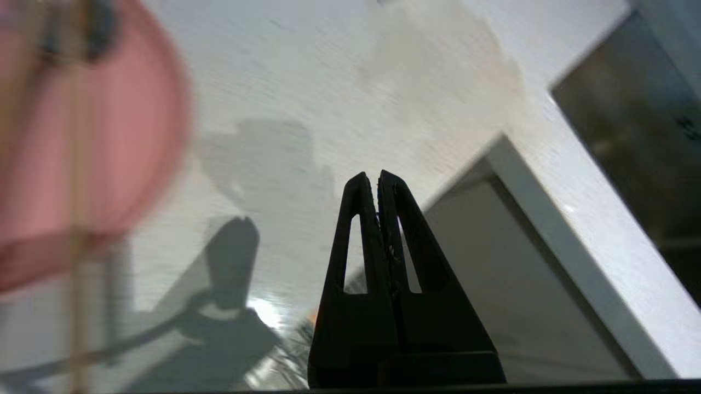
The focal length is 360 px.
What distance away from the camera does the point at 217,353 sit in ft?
0.684

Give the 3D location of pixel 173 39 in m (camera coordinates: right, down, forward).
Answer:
(-0.108, -0.100, 0.215)

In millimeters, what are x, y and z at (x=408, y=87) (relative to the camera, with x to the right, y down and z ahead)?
(42, -84, 258)

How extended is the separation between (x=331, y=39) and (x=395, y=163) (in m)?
0.097

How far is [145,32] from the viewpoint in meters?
0.215

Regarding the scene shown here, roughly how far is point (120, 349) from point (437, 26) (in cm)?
30.8

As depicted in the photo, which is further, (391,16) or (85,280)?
(391,16)

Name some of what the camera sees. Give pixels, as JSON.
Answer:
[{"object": "blurred pale-pink plate", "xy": [139, 131]}]

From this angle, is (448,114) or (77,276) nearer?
(77,276)

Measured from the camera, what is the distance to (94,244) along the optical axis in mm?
198

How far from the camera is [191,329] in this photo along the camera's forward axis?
0.207 meters

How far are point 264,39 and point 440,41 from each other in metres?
0.138

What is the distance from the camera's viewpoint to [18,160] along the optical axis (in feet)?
0.629

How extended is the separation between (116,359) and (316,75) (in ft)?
0.669

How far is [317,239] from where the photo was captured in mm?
244

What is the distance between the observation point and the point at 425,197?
24.5cm

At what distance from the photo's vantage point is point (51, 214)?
0.193 meters
